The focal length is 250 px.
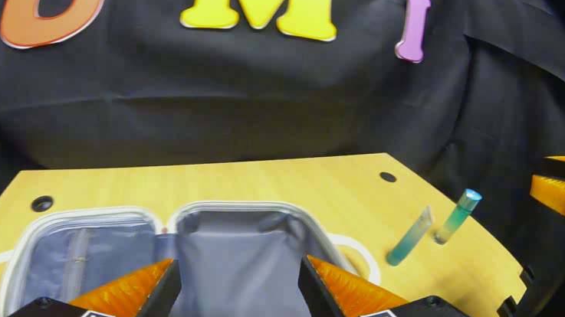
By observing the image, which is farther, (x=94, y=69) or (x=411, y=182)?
(x=411, y=182)

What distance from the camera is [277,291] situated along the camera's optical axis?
28.0cm

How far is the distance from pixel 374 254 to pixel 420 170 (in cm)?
64.8

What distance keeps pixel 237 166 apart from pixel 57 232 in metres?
0.423

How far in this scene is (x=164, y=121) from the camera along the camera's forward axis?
46.9 centimetres

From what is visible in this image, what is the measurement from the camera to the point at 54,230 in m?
0.215

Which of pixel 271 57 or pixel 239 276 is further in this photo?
pixel 271 57

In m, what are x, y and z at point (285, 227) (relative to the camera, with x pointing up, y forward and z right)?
(-0.124, 0.373, 0.007)

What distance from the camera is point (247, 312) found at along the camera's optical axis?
0.241 m

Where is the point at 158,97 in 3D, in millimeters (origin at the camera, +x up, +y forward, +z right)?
(144, 439, -248)

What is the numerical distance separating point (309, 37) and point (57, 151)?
0.654m

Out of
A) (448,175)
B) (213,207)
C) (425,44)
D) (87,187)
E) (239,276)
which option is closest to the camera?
(239,276)

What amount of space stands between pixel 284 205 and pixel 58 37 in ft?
1.897

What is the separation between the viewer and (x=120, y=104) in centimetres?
41.1

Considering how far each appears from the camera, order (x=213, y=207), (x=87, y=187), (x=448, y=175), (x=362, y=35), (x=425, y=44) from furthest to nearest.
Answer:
(x=448, y=175), (x=425, y=44), (x=362, y=35), (x=87, y=187), (x=213, y=207)

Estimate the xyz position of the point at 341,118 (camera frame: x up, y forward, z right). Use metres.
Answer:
(0.121, 0.635, 0.160)

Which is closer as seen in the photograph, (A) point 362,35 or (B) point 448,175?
(A) point 362,35

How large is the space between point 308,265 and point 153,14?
0.517 metres

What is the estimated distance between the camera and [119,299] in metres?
0.073

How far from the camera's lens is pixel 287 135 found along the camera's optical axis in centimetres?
60.3

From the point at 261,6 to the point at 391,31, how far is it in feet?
1.225

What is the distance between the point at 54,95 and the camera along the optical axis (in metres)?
0.329

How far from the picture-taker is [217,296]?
0.253m
